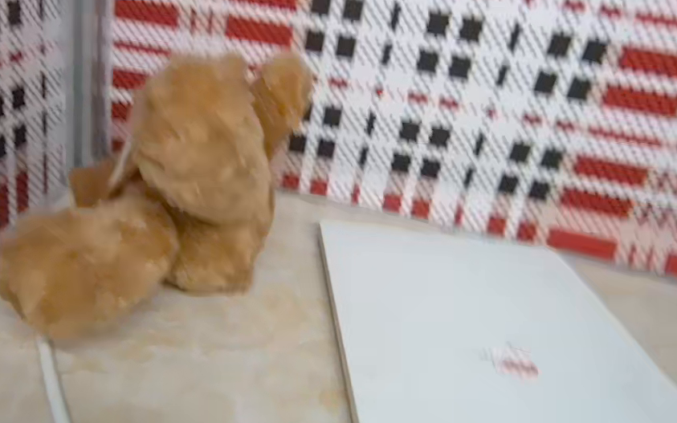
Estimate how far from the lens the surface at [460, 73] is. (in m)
It's 0.546 m away.
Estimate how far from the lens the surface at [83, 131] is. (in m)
It's 0.539 m away.
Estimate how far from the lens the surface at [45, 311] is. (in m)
It's 0.245 m away.
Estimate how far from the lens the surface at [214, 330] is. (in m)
It's 0.345 m away.
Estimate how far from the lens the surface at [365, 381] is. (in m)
It's 0.317 m away.
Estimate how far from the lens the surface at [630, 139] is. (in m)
It's 0.571 m away.
